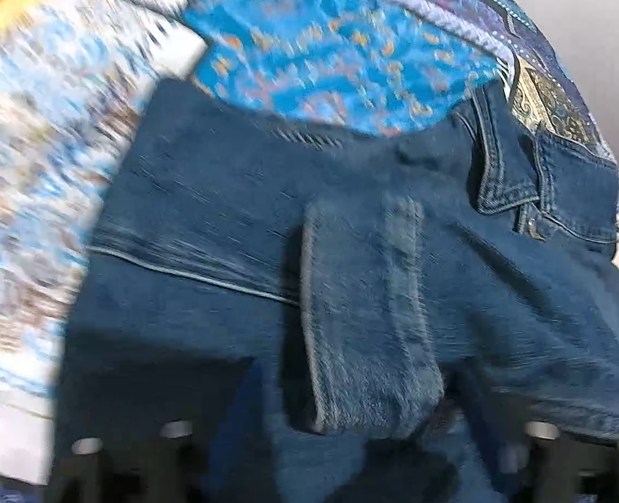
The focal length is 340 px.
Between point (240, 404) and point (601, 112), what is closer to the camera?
point (240, 404)

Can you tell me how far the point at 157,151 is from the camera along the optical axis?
0.445 feet

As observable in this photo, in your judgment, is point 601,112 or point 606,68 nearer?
point 606,68

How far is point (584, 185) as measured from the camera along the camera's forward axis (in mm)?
215

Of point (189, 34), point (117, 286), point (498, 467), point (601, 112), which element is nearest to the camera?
point (498, 467)

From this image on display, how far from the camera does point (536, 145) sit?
213mm

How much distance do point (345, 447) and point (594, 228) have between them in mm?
278

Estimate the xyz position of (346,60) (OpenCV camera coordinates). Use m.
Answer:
(0.023, -0.142, 0.221)

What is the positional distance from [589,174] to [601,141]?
36.2 centimetres

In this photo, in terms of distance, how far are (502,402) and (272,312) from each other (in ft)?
0.29

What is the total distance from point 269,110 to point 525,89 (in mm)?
237

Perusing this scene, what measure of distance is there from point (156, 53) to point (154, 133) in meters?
0.07

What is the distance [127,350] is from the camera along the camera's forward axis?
107mm

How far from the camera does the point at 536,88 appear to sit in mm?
247

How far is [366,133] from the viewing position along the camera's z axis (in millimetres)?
199

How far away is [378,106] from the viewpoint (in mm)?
220

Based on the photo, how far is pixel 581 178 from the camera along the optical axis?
21.5 cm

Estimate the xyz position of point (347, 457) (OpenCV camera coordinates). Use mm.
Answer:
(12, 80, 114)

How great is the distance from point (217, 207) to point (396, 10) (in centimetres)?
23.2

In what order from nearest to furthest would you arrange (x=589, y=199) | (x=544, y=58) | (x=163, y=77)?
(x=163, y=77), (x=589, y=199), (x=544, y=58)

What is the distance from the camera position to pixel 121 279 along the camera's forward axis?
11.3cm

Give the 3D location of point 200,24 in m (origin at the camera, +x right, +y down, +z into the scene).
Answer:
(-0.078, -0.151, 0.180)

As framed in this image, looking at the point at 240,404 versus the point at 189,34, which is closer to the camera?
the point at 240,404
